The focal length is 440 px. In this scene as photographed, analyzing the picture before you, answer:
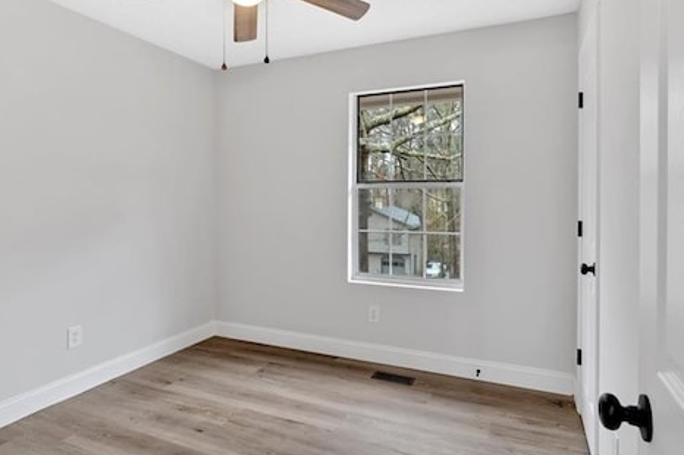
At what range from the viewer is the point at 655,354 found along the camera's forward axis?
75cm

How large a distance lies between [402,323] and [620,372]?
1926mm

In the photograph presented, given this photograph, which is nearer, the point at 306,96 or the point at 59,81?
the point at 59,81

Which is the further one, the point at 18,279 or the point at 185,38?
the point at 185,38

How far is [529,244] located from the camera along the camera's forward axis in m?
3.05

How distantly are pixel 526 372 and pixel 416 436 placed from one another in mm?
1053

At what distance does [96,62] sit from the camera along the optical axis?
2.94m

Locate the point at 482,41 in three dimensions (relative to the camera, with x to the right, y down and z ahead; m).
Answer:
(1.00, -1.34, 3.10)

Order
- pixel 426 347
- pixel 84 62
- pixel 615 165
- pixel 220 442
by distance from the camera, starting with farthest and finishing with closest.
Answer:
pixel 426 347 > pixel 84 62 > pixel 220 442 > pixel 615 165

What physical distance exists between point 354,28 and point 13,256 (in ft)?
8.70

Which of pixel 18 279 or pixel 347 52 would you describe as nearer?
pixel 18 279

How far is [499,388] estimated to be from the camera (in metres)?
3.11

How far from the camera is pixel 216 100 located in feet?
13.3

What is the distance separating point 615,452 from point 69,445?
257cm

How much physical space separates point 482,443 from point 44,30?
3543 mm

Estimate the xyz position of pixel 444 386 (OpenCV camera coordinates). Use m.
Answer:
(0.70, 1.09, 3.14)

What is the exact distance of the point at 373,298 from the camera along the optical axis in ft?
11.6

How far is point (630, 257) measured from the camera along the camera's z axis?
1.43 meters

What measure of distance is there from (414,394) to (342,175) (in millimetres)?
1714

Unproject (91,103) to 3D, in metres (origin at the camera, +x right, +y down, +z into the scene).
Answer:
(-1.74, -0.86, 2.93)

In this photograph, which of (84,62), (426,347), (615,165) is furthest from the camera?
(426,347)

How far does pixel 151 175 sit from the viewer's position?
345 centimetres

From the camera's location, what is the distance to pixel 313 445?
240 centimetres
